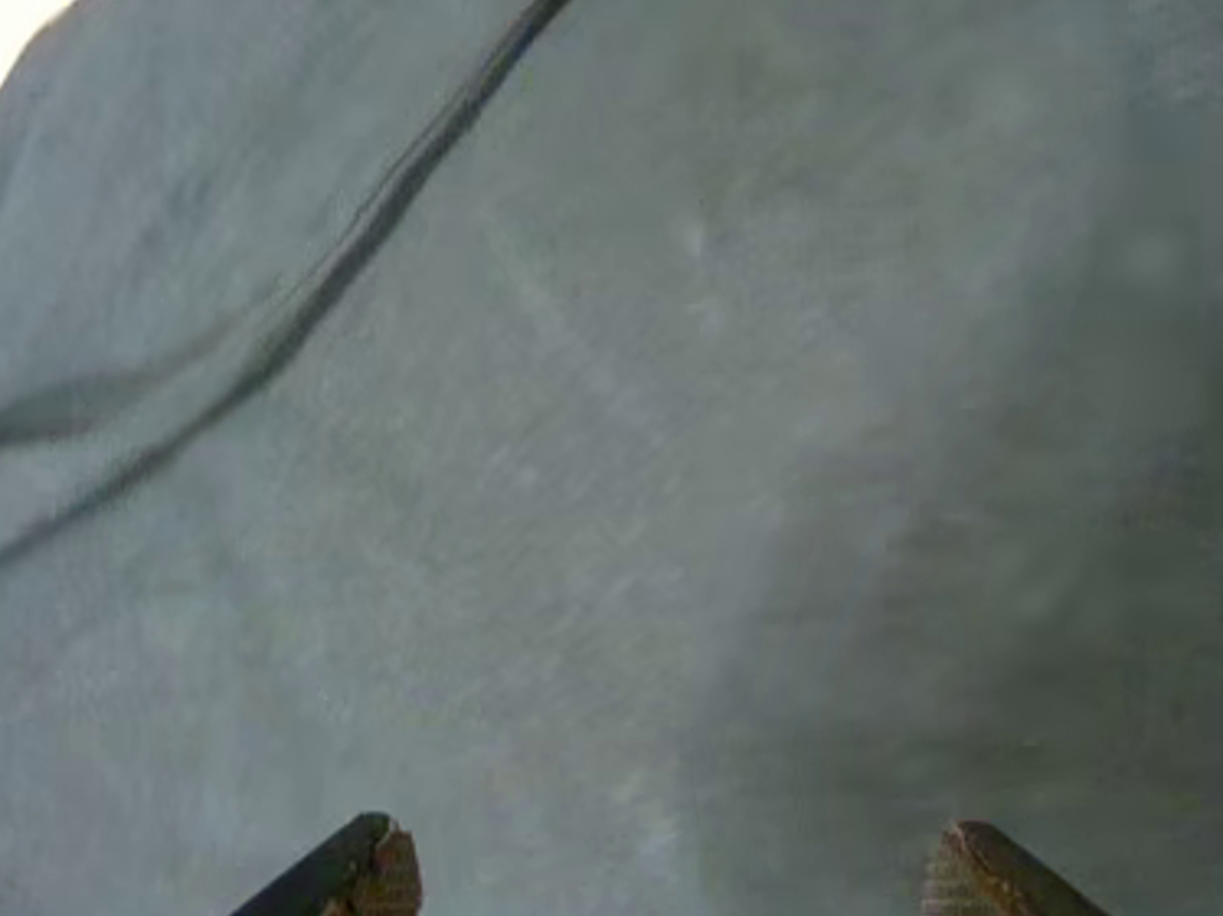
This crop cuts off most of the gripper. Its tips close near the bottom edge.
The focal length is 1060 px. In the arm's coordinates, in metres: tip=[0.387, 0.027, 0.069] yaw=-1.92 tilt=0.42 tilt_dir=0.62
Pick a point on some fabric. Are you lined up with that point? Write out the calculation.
Fabric: pixel (724, 485)
Where the gripper would land: (841, 618)
Gap right in the image ≈ -0.020 m
Gap up in the image ≈ 0.019 m
Image right, in the arm's axes = (cos(yaw), sin(yaw)) = (cos(-1.92), sin(-1.92)) = (-0.342, -0.940)
Image up, in the arm's axes = (-sin(yaw), cos(yaw)) = (0.940, -0.342)
Move = gap right × image right + gap up × image up = -0.020 × (-0.342, -0.940) + 0.019 × (0.940, -0.342) = (0.025, 0.012) m
New position = tip + move = (0.387, 0.027) + (0.025, 0.012) = (0.412, 0.039) m
Length of the move = √(0.025² + 0.012²) = 0.028 m
Lined up (within 0.02 m)? 0.028 ≥ 0.02, so no
